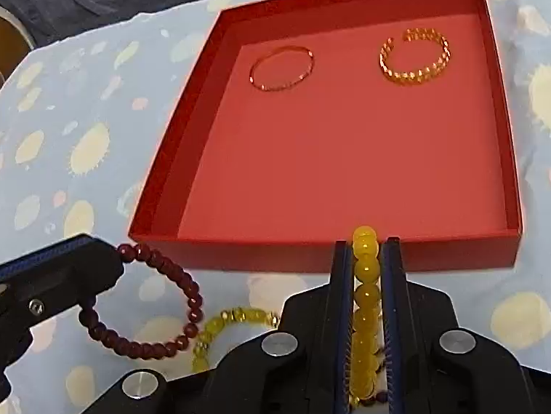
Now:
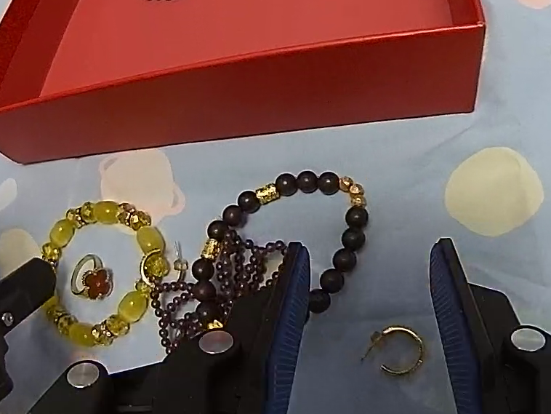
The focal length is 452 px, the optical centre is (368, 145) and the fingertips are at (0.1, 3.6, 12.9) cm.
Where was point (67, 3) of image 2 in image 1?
[200, 137]
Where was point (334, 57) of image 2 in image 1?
[421, 245]
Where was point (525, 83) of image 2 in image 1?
[549, 249]
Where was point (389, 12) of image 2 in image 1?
[460, 205]
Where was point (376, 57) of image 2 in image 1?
[450, 244]
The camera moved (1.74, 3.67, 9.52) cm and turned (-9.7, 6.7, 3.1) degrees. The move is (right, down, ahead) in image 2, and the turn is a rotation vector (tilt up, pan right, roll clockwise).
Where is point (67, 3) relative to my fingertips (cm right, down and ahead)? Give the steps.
In image 1: (200, 137)
Lens distortion: too large to triangulate
Depth ≈ 23.9 cm
Right of the camera ≈ -19.9 cm
Down from the camera ≈ -9.4 cm
From the fingertips = (right, down, depth) − fingertips = (-19.9, -9.4, 23.9) − (0.1, 3.6, 12.9) = (-20.0, -13.0, 11.0) cm
Between the fingers? no
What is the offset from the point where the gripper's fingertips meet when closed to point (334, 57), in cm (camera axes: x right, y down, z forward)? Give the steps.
In image 1: (421, 245)
Lens distortion: small
Without the rotation = (421, 245) rotated by (9.7, -6.7, -3.1) degrees = (370, 165)
Shift in y = 165 − 57 = 108 px
Pixels from centre = 165 − 145 = 20 px
Depth = (focal length × move down − pixels from centre × move ahead) ÷ shift = (452 × 3.67 − 20 × 9.52) ÷ 108 = (1658.84 − 190.4) ÷ 108 = 1468.44 ÷ 108 = 13.6 cm
Right of the camera = (x − centre x) × depth ÷ focal length = (334 − 368) × 13.6 ÷ 452 = -1.0 cm
Down from the camera = (y − centre y) × depth ÷ focal length = (57 − 145) × 13.6 ÷ 452 = -2.6 cm
From the fingertips = (right, down, depth) − fingertips = (-1.0, -2.6, 13.6) − (0.1, 3.6, 12.9) = (-1.1, -6.2, 0.7) cm
Between the fingers? no
